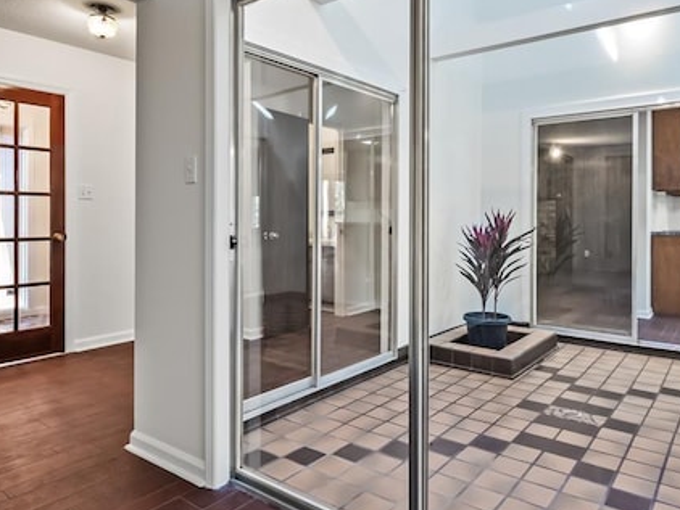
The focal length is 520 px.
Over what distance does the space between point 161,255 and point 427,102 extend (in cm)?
140

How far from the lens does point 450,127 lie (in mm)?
2955

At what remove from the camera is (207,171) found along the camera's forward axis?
7.16 feet

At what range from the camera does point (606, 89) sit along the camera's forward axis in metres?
3.79

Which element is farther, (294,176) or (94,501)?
(294,176)

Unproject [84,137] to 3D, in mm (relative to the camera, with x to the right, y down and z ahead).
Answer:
(-2143, -994, 4311)

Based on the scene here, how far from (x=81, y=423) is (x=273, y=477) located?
49.7 inches

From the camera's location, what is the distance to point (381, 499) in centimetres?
216

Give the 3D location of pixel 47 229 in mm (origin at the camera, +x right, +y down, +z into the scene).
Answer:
(-2329, -215, 4157)

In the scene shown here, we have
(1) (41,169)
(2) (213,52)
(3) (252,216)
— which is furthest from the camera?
(1) (41,169)

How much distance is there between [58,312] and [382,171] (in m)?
2.87

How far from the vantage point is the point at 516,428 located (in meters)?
2.84

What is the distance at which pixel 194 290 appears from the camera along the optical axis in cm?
229

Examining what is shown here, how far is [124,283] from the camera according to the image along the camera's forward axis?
4.69 metres

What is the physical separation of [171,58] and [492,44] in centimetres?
215

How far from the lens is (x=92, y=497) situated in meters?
2.19

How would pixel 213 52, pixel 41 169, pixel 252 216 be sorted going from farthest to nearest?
1. pixel 41 169
2. pixel 252 216
3. pixel 213 52

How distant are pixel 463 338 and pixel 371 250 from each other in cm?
81

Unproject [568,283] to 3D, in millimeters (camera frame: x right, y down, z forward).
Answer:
(1794, 217, 4150)

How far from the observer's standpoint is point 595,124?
4.14 metres

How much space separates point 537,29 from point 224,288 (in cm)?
273

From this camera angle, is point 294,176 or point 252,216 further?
point 294,176
